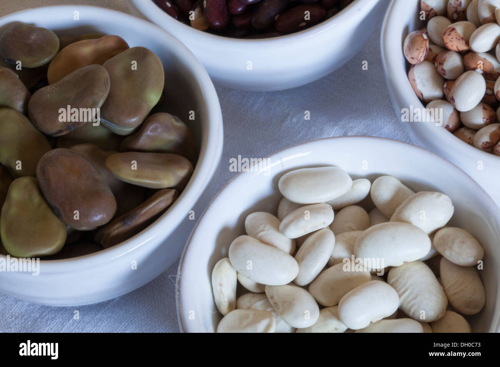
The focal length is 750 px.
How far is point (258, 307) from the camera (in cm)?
18.3
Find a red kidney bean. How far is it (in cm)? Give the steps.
Location: (300, 18)
Edge pixels: (274, 26), (325, 9)
Apparent span = √((325 − 274)² + (26 − 9)²) = 54 px
Real span ≈ 1.5 cm
Distance from the camera = focal length × real span / apparent span = 750 × 1.5 / 54 = 20.8 cm
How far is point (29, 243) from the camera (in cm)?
17.7
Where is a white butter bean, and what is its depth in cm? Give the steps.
Location: (391, 244)
Edge pixels: (354, 249), (430, 239)
Apparent span = √((430 − 354)² + (249 − 239)²) = 77 px
Real span ≈ 1.8 cm
Distance from the camera = focal length × real span / apparent span = 750 × 1.8 / 77 = 17.5 cm
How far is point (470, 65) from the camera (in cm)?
20.6
